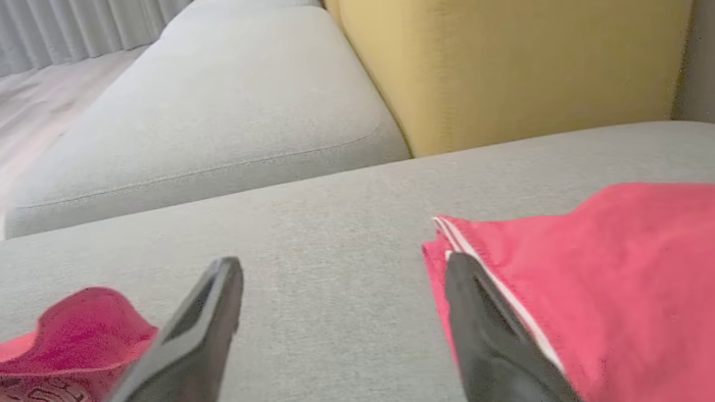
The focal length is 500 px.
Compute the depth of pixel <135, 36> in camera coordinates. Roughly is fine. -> roughly 357cm
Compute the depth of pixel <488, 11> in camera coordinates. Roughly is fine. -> roughly 53cm
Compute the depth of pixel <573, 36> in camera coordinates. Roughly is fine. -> roughly 55cm
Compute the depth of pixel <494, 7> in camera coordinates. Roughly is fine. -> roughly 53cm
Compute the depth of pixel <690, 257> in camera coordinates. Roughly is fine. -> roughly 25cm
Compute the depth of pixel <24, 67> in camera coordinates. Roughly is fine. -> roughly 355cm
